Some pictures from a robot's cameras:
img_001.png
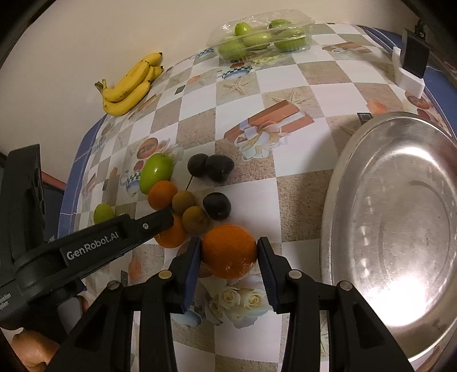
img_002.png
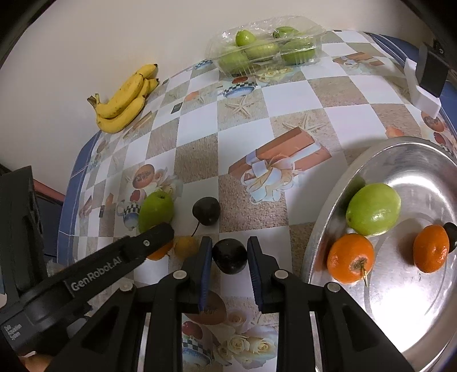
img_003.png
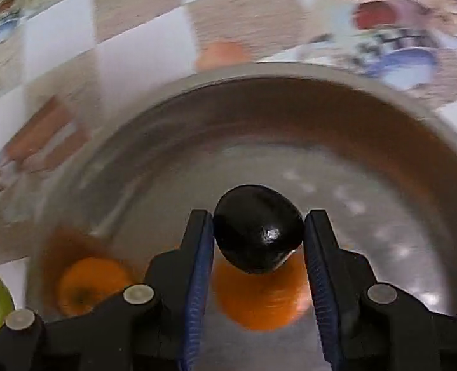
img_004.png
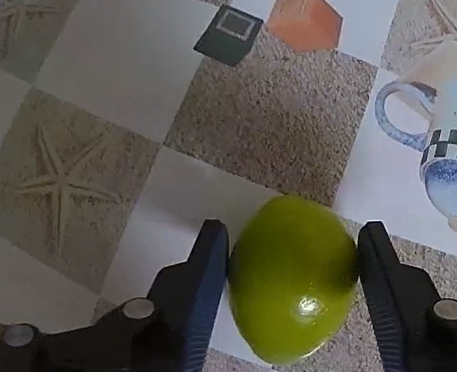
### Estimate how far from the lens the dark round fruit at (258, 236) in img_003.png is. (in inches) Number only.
4.6

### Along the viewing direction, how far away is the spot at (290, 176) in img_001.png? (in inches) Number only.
6.2

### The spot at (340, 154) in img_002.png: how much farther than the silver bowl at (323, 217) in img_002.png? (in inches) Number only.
1.4

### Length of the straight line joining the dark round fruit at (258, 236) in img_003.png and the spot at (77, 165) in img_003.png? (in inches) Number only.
4.4

